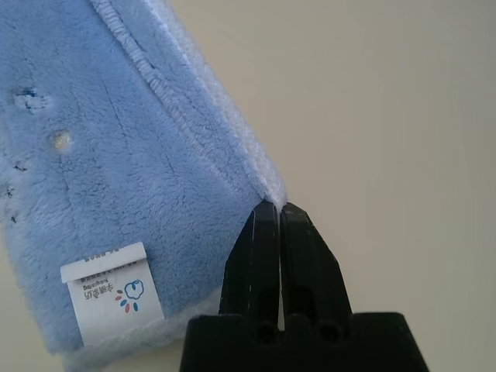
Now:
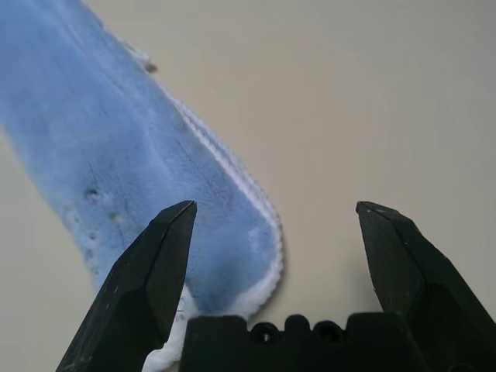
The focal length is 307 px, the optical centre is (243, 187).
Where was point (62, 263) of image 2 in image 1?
out of view
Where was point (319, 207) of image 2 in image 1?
[305, 162]
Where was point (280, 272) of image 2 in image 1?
hidden
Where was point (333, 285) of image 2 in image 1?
hidden
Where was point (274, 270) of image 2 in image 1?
hidden
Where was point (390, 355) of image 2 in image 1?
on the gripper
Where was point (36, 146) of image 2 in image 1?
out of view
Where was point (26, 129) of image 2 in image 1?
out of view
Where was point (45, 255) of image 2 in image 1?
out of view
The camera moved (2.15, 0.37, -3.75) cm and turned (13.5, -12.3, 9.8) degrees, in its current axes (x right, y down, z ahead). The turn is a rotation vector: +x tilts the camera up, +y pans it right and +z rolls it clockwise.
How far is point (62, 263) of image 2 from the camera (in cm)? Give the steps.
In image 1: out of view, so can't triangulate
Depth ≈ 15.9 cm
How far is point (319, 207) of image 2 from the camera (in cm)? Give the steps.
In image 1: (305, 162)
Lens distortion: small
With the camera's turn undone = (305, 162) rotated by (-13.5, 12.3, -9.8) degrees = (379, 218)
Shift in x = 379 − 319 = 60 px
Pixels from centre = 379 − 243 = 136 px
Depth = (focal length × move right − pixels from centre × move ahead) ÷ shift = (307 × 2.15 − 136 × (-3.75)) ÷ 60 = (660.05 − (-510)) ÷ 60 = 1170.05 ÷ 60 = 19.5 cm
